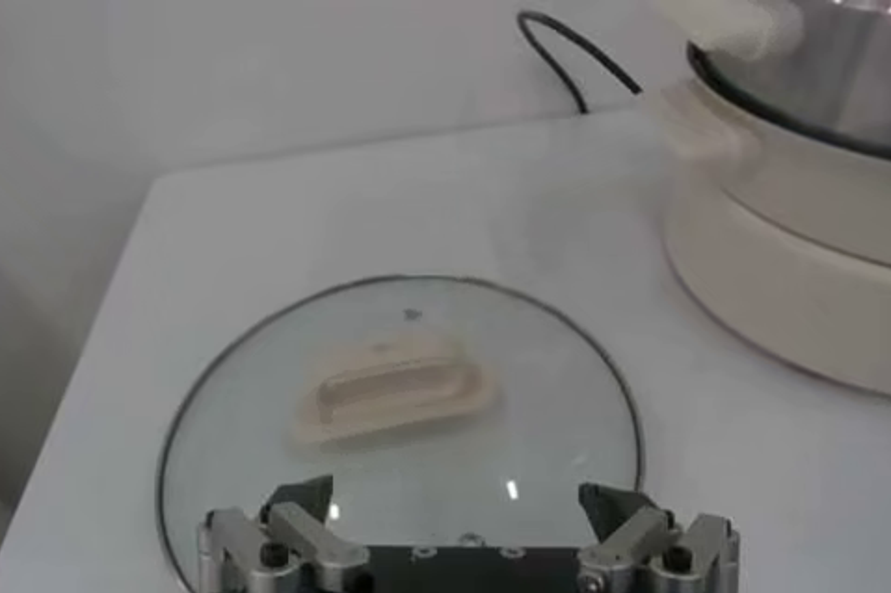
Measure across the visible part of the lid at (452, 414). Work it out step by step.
Actual size ≈ 28.1 cm
Edges: (164, 448), (628, 394)
Size in the image = √((628 − 164)² + (448 − 394)²) = 467 px
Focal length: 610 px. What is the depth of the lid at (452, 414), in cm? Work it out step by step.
Distance = focal length × actual size / size in the image = 610 × 28.1 / 467 = 36.7 cm
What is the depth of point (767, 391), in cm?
37.1
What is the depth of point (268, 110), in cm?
59.6
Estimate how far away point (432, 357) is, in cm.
33.2
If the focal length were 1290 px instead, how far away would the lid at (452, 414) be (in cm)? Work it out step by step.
Distance = focal length × actual size / size in the image = 1290 × 28.1 / 467 = 77.6 cm
